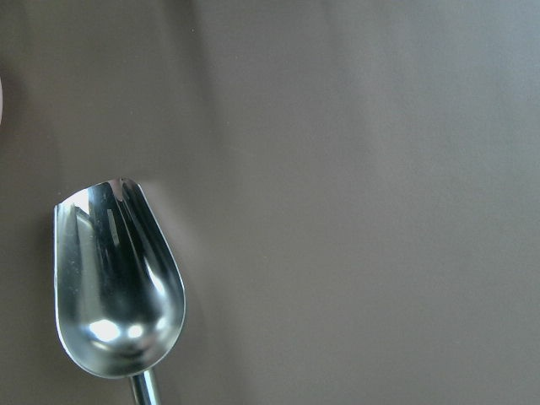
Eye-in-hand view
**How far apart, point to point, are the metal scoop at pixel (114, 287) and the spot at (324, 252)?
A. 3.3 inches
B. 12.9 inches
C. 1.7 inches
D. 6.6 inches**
D

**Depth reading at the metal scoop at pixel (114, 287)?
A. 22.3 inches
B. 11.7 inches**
B

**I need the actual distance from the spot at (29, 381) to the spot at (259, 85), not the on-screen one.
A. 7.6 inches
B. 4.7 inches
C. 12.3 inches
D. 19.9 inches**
C

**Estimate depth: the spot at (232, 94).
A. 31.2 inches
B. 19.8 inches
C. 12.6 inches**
C

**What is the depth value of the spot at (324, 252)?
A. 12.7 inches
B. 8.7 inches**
A

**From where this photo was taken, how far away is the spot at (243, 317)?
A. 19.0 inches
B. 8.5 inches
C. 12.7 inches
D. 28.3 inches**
C

